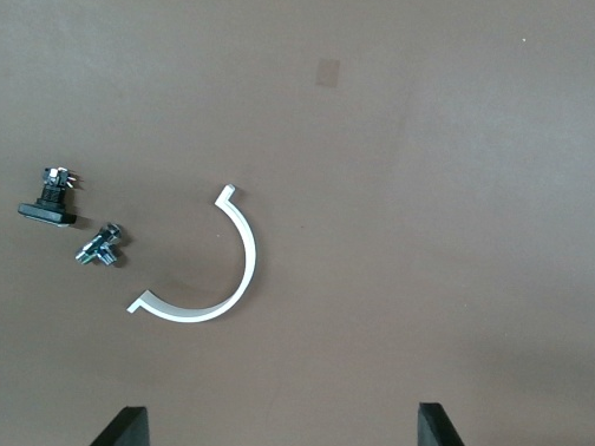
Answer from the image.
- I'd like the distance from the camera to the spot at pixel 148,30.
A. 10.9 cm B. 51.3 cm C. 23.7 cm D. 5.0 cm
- B
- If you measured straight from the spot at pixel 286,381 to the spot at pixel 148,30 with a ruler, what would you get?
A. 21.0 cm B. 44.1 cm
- B
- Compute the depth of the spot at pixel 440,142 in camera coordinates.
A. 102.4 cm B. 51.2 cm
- B
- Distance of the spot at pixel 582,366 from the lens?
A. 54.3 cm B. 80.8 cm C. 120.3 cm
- A
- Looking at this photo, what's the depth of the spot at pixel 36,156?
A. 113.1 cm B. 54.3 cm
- B
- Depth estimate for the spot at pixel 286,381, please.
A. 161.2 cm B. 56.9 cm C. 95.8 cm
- B
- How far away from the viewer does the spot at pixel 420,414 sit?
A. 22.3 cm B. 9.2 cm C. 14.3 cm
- C
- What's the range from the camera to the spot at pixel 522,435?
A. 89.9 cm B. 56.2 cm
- B
